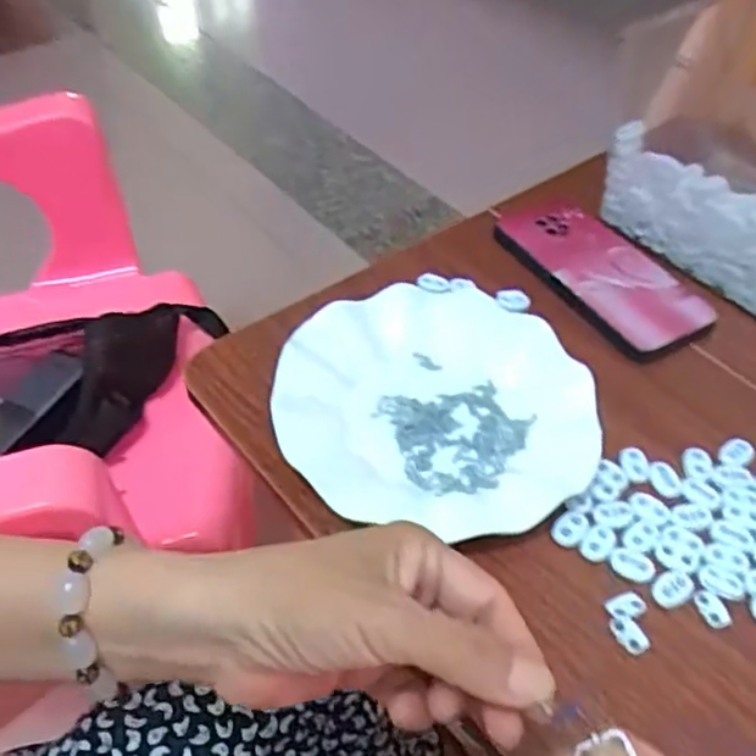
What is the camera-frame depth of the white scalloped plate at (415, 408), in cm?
44.4
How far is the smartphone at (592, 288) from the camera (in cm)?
54.7
